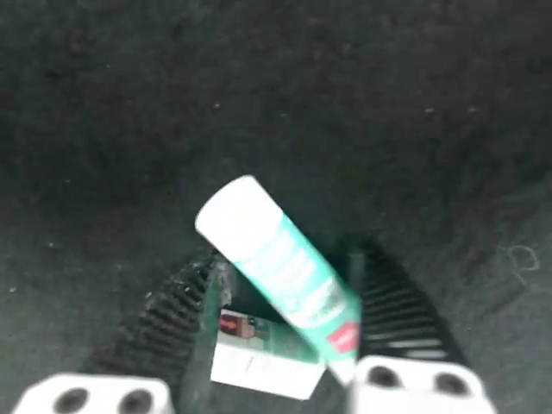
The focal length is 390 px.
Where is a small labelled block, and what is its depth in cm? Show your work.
Pixel: (258, 358)
Opposite edges: (262, 391), (276, 323)
Size in pixels = sqrt((276 - 262)**2 + (391 - 323)**2) = 69 px
Physical size ~ 2.2 cm
Distance = focal length * physical size / size in pixels = 390 * 2.2 / 69 = 12.4 cm
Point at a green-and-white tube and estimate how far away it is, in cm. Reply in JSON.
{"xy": [258, 233], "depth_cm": 11.4}
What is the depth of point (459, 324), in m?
0.14
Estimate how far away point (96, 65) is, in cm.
10.1
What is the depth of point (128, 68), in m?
0.10
